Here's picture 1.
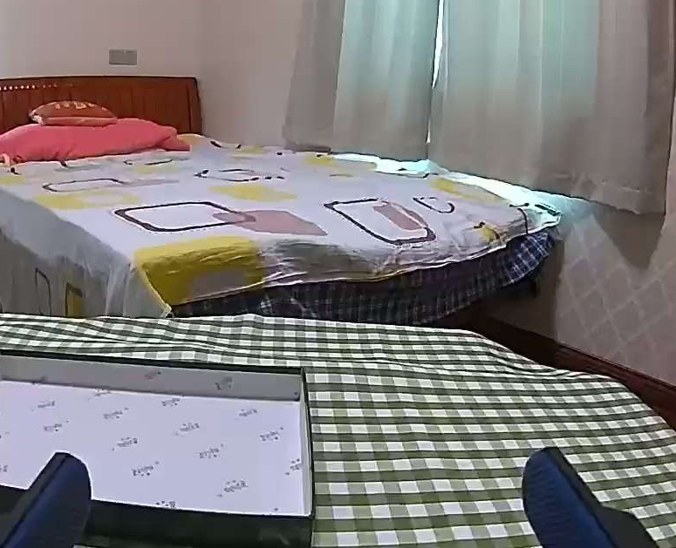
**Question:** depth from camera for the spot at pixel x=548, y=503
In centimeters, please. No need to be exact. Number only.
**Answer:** 10

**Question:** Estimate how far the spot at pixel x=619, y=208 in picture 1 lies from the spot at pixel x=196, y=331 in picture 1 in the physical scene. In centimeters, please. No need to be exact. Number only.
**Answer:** 139

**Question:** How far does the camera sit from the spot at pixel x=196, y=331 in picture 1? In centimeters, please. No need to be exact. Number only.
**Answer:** 69

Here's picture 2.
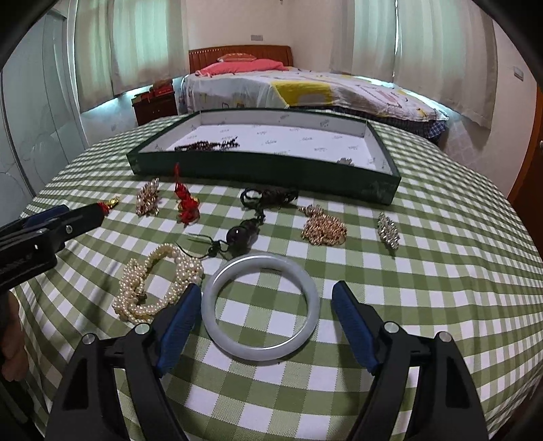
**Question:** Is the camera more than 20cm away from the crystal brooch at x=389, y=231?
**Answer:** nope

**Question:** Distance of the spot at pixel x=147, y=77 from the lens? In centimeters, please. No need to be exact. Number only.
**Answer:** 154

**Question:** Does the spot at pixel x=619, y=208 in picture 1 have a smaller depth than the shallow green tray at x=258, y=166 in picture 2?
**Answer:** nope

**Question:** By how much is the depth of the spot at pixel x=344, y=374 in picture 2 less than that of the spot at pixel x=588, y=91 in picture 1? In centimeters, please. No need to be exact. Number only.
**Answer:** 143

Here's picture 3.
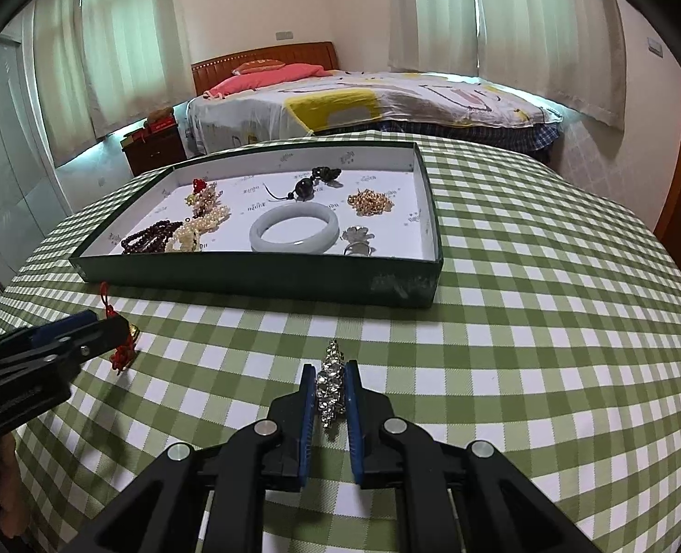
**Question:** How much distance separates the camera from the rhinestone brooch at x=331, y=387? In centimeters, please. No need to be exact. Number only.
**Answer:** 11

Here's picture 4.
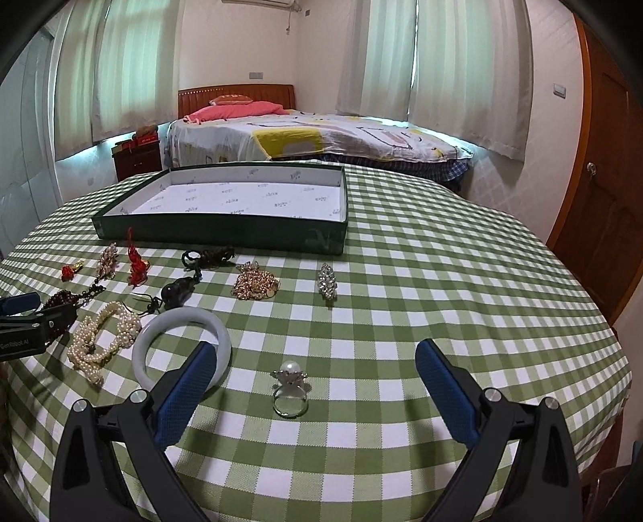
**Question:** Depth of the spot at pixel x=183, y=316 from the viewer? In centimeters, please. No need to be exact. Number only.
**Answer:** 16

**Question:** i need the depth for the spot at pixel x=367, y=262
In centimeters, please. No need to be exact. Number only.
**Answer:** 23

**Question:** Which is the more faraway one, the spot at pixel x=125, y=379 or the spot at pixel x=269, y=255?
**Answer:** spot at pixel x=269, y=255

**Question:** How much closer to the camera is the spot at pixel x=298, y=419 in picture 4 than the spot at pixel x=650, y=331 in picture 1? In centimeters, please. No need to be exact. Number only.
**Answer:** 145

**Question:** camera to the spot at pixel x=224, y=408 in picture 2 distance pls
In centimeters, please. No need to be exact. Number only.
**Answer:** 8

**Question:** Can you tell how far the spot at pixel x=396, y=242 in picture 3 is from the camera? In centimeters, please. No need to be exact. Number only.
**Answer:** 20

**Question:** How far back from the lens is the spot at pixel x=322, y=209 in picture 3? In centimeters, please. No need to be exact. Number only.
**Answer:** 23

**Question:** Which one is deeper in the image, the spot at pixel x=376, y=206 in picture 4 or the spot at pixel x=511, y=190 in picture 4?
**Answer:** spot at pixel x=511, y=190 in picture 4

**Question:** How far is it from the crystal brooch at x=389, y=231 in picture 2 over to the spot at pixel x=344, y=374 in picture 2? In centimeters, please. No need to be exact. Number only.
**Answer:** 12

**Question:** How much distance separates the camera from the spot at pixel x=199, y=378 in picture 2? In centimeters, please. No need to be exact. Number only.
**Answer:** 9

